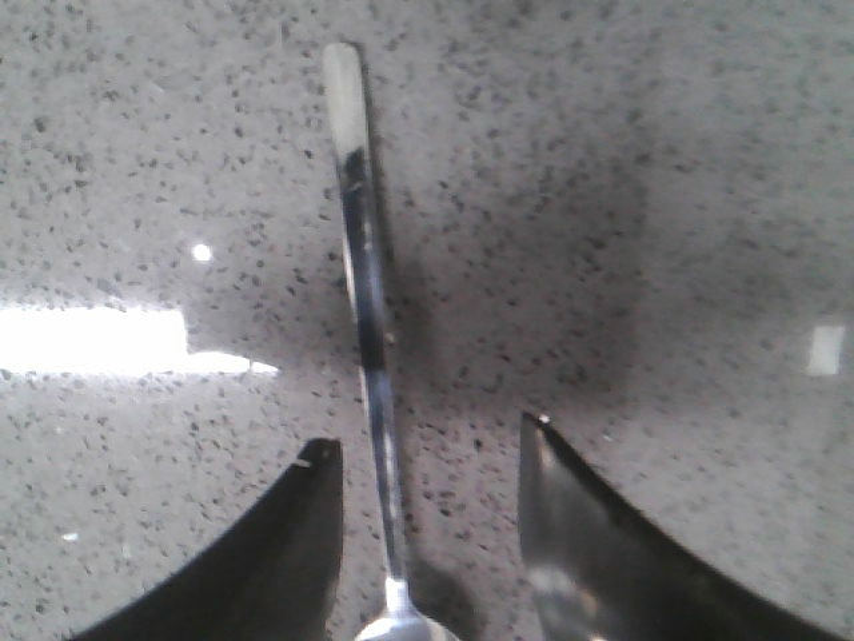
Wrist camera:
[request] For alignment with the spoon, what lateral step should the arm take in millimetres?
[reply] left: 9
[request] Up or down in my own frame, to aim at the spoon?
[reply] down
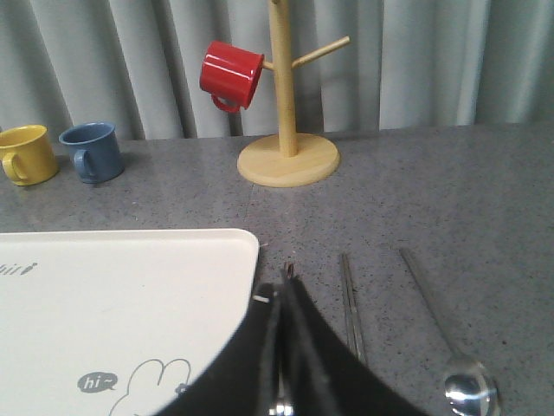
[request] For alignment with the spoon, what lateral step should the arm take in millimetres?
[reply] right: 136
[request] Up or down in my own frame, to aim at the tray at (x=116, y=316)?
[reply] down
